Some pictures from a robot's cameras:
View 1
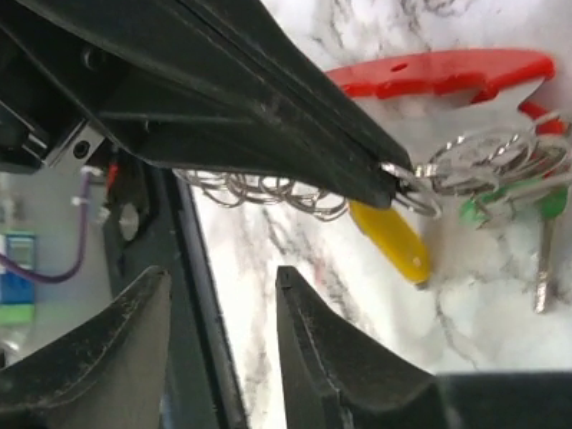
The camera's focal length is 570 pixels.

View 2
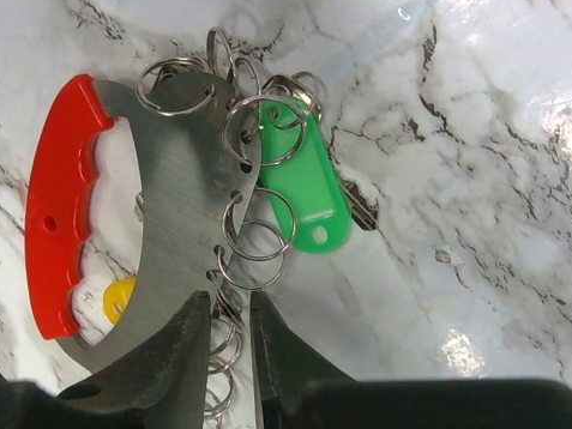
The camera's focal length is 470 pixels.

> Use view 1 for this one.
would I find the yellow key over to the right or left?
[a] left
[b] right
b
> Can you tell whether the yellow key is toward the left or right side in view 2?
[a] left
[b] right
a
